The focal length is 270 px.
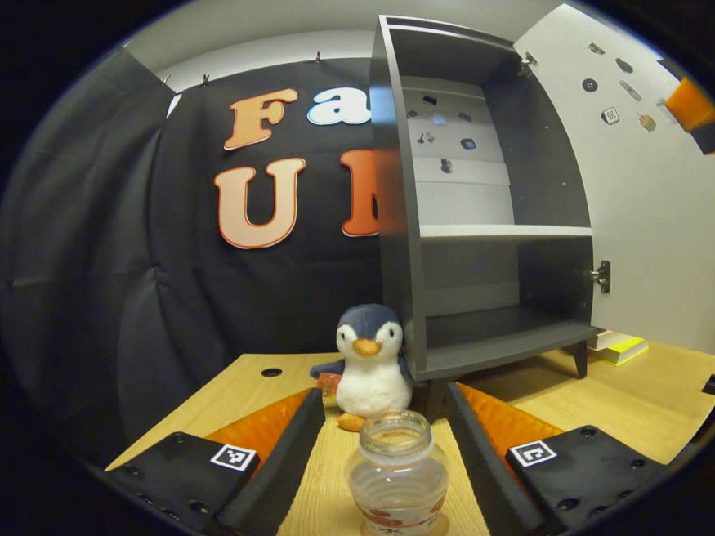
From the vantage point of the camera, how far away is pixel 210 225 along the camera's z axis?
75.7 centimetres

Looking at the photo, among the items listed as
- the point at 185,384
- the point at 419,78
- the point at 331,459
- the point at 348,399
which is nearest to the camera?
the point at 331,459

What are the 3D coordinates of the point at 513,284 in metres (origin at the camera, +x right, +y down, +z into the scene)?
(0.389, 0.047, 0.570)

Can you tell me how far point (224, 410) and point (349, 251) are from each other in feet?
1.842

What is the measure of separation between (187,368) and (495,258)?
104.1 cm

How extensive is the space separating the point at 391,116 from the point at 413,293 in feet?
0.975

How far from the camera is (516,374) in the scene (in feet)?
1.419

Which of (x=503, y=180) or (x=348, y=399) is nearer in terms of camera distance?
(x=348, y=399)

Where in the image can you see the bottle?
(398, 489)

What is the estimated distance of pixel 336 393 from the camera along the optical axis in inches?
15.94

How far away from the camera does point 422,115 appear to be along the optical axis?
0.598 m

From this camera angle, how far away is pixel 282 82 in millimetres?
756

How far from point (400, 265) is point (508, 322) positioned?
0.282 metres

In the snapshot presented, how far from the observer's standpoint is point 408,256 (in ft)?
1.020

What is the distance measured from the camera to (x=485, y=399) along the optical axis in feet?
0.361

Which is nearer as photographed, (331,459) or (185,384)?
(331,459)

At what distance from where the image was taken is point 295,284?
74.6 centimetres

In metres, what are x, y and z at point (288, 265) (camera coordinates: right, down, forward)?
(-0.200, -0.010, 0.744)
